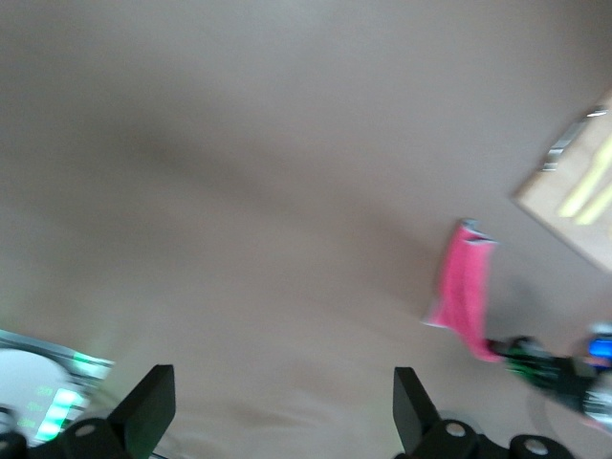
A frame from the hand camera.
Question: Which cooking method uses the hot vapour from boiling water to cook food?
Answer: Steaming

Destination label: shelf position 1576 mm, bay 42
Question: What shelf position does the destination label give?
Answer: 1576 mm

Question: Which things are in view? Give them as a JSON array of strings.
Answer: ["pink cloth", "dark robotic gripper with a blue light", "black gripper fingers", "light board or tray", "long pale yellow items", "device with a green glow", "plain greyish surface"]

Question: Please tell me the depth of the cloth near (464, 292) as seen from the camera. Reply in plain English.
Answer: Relative to the camera, the cloth near (464, 292) sits at a depth of 654mm.

Question: What's the camera depth reading for the spot at pixel (519, 244)? Reply in plain English.
Answer: The spot at pixel (519, 244) lies at roughly 659mm from the camera.

Question: In this image, which is closer: the spot at pixel (309, 83) or the spot at pixel (129, 338)? Reply in plain English.
Answer: In this photo, of the spot at pixel (309, 83) and the spot at pixel (129, 338), the one closer to the camera is the spot at pixel (309, 83).

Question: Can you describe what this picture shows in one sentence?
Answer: A blurry view from a gripper camera shows a pink cloth held by another dark gripper over a plain greyish surface, with a board holding pale yellow items at the right and a device with a green glow at the lower left.

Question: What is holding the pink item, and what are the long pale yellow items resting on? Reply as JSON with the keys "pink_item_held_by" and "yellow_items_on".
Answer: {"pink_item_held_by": "a dark robotic gripper", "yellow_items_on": "a light-coloured board or tray"}

